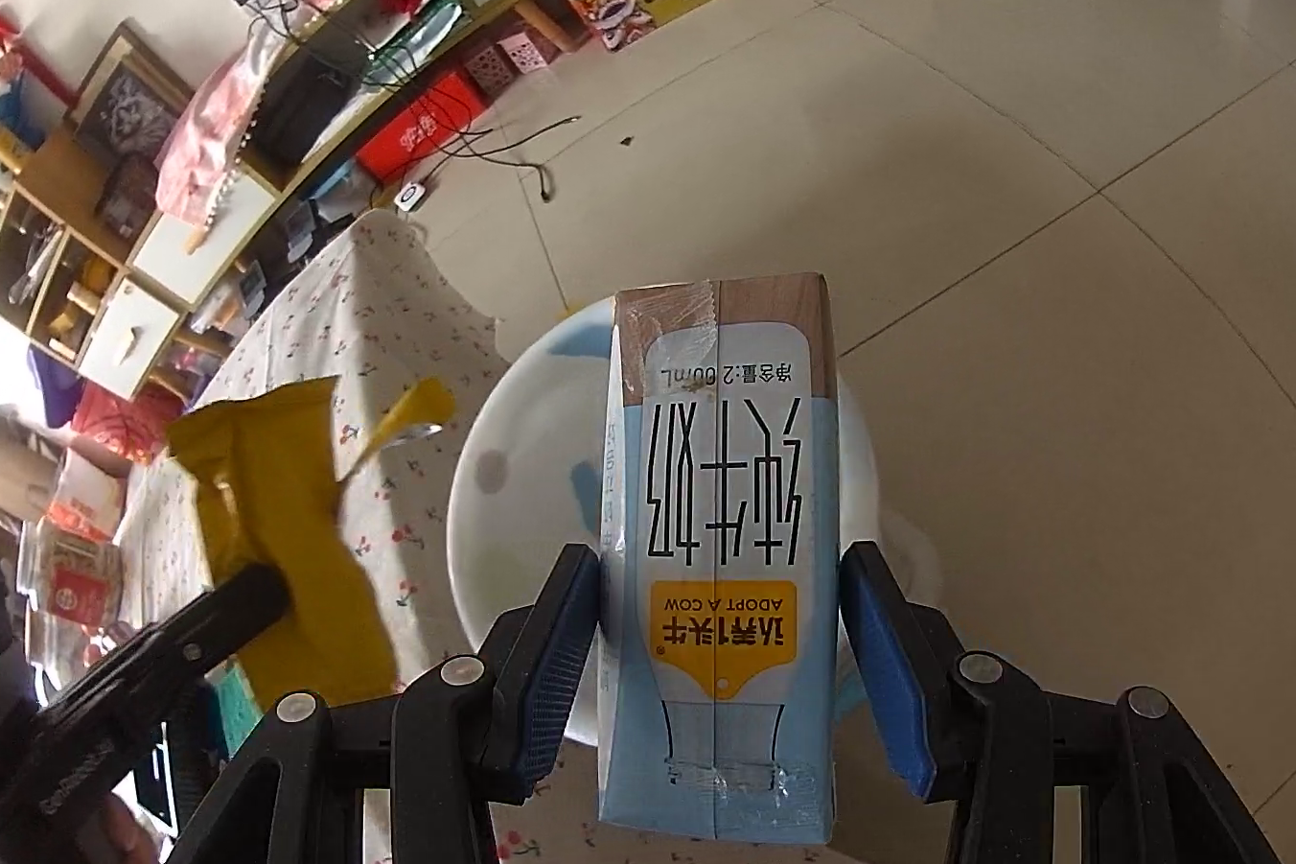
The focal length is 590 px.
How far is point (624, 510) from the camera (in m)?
0.112
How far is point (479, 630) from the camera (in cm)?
22.0
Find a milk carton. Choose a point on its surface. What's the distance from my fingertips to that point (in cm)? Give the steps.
Where the fingertips would meet: at (726, 570), depth ≈ 12.9 cm
Milk carton: at (724, 568), depth ≈ 10.5 cm
Forward = object depth - fingertip depth = 10.5 - 12.9 = -2.4 cm
Right of the fingertips ≈ -0.1 cm
Down from the fingertips ≈ -0.7 cm
Straight-line distance = √(forward² + right² + down²) = √((-2.4)² + (-0.1)² + (-0.7)²) = 2.5 cm
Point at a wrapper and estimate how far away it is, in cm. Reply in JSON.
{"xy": [278, 529], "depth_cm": 13.7}
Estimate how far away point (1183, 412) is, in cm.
41.2
